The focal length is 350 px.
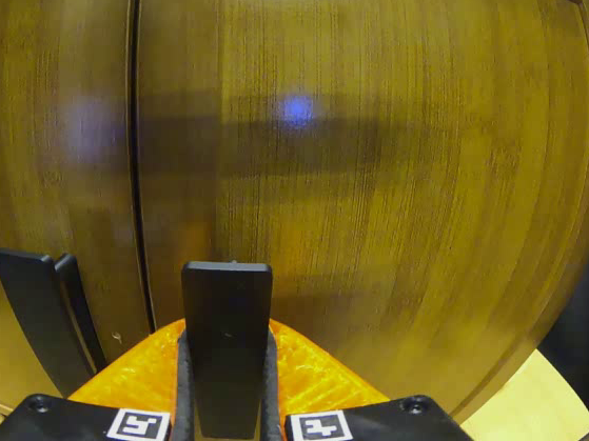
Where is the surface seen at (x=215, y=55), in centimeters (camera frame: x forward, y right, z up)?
(10.1, -2.5, 6.4)

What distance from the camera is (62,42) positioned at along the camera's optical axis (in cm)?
8.8

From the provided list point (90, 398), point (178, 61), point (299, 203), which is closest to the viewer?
point (90, 398)

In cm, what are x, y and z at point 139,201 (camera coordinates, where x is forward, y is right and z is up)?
(12.1, -6.0, 0.7)

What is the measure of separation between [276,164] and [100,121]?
2.70 inches

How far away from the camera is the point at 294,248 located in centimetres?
13.7

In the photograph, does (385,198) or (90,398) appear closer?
(90,398)

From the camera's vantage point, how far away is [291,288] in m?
0.146

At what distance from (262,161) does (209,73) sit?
0.135 feet

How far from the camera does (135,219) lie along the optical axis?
0.407ft

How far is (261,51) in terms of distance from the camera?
0.104 metres

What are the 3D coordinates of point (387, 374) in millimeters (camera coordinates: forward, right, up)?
(182, 60, -106)

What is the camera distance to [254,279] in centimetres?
10.5

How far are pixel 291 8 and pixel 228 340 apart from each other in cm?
13.5

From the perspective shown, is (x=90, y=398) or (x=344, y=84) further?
(x=344, y=84)

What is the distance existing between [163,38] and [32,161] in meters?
0.081

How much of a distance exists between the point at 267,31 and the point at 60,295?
0.444 ft

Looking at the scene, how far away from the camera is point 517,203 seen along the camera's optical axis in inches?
5.56

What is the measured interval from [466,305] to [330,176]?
0.379ft

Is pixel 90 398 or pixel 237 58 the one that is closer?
pixel 90 398

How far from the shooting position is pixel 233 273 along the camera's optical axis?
0.104 m

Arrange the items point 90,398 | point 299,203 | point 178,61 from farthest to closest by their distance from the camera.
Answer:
1. point 299,203
2. point 178,61
3. point 90,398

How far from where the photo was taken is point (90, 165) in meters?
0.110
